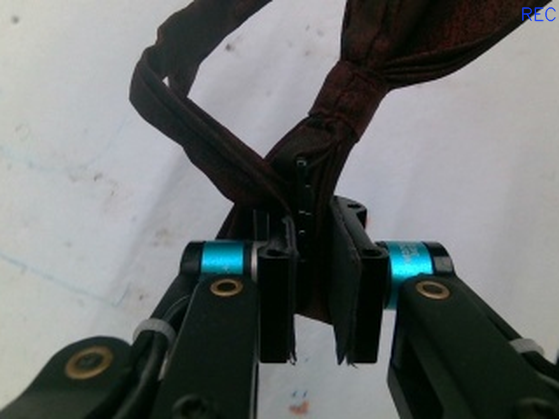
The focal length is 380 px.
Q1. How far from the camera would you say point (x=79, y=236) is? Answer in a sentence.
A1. The camera sees point (x=79, y=236) at a depth of 208 mm.

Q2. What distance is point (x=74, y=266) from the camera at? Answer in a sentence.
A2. From the viewpoint of this photo, point (x=74, y=266) is 203 mm away.

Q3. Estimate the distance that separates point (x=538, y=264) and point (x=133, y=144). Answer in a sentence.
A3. The 3D distance between point (x=538, y=264) and point (x=133, y=144) comes to 231 mm.

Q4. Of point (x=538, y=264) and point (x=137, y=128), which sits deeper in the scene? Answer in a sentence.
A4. Comparing point (x=137, y=128) and point (x=538, y=264), the more distant object is point (x=137, y=128).

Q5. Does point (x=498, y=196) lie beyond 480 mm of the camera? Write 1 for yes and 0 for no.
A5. 0

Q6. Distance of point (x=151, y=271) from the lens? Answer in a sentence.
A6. From the viewpoint of this photo, point (x=151, y=271) is 201 mm away.

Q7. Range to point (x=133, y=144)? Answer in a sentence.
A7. The image puts point (x=133, y=144) at a depth of 225 mm.

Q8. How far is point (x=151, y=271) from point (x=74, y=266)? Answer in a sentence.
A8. The Euclidean distance from point (x=151, y=271) to point (x=74, y=266) measures 43 mm.

